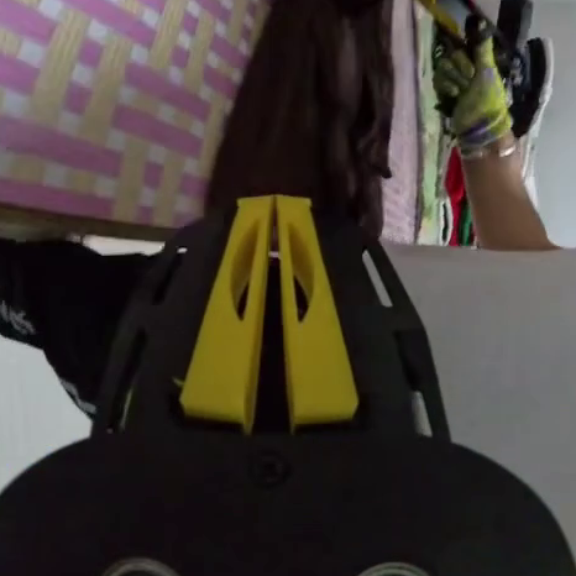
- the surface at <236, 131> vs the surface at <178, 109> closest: the surface at <178, 109>
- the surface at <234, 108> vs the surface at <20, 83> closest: the surface at <20, 83>
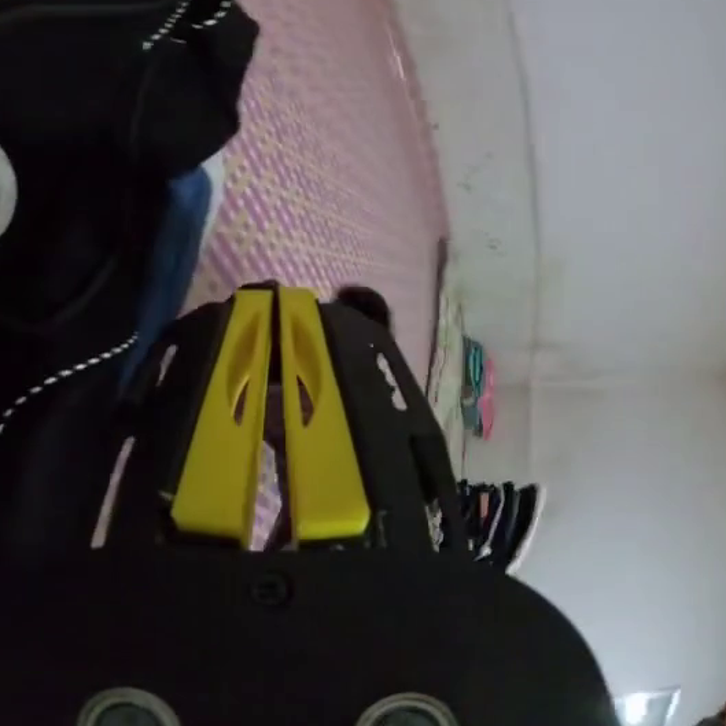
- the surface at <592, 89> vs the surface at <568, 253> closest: the surface at <592, 89>
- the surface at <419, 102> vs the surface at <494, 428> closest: the surface at <419, 102>
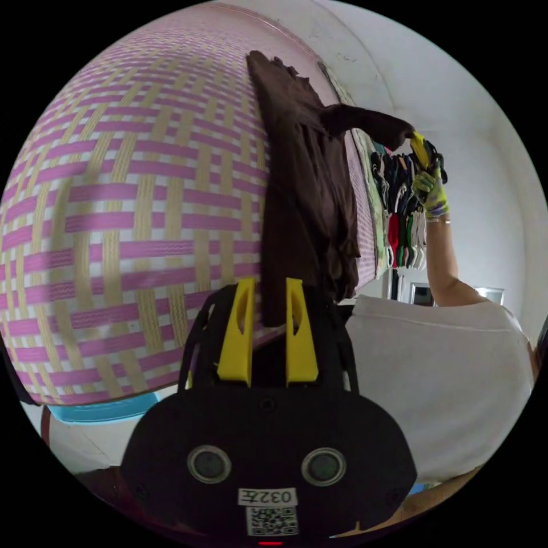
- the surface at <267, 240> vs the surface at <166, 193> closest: the surface at <166, 193>
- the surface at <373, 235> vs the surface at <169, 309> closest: the surface at <169, 309>
